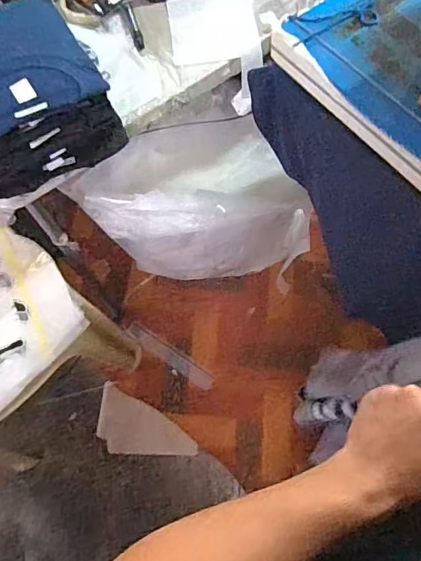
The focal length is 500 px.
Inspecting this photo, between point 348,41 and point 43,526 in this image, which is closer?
point 348,41

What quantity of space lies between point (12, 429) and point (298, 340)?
0.832 metres

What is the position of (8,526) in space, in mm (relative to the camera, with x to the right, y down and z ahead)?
(-543, 667, 1515)

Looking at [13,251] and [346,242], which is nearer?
[346,242]

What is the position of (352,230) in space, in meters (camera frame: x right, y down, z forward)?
(0.265, -0.094, 0.895)

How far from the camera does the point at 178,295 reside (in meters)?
1.582

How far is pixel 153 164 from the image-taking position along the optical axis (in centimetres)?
116.2

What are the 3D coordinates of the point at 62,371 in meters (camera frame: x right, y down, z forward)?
(-0.411, 0.250, 1.500)

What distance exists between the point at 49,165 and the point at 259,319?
0.862 metres

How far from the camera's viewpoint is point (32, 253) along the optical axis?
1.158 meters

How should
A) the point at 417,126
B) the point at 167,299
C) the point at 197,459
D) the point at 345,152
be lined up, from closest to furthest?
the point at 417,126
the point at 345,152
the point at 197,459
the point at 167,299

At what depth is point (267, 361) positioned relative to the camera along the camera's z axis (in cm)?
145.9

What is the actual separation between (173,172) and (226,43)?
13.88 inches

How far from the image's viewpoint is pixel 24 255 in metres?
1.164

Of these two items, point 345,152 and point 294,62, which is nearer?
point 294,62

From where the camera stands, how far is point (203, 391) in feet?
4.724

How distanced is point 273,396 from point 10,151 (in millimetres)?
967

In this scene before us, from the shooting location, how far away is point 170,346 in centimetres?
152.5

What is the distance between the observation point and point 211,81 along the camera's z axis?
882mm

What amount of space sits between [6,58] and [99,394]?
100.2 cm

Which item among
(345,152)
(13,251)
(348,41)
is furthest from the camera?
(13,251)

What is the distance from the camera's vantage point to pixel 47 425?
1502 millimetres

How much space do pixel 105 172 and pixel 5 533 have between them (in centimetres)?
105.3
